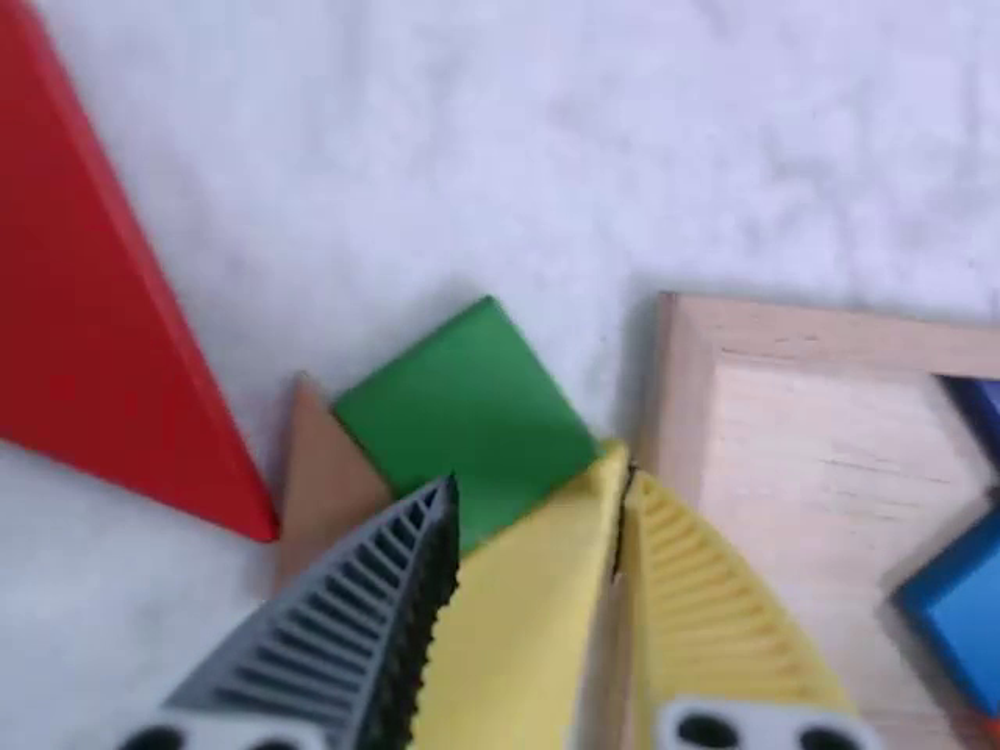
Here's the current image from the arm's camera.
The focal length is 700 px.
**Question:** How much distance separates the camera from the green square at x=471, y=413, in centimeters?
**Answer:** Roughly 12 cm.

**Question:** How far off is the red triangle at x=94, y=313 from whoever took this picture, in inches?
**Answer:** 4 in.

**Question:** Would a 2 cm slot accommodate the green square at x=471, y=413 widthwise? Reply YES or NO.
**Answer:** NO

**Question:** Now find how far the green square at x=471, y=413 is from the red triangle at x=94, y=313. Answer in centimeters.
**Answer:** Roughly 6 cm in a straight line.

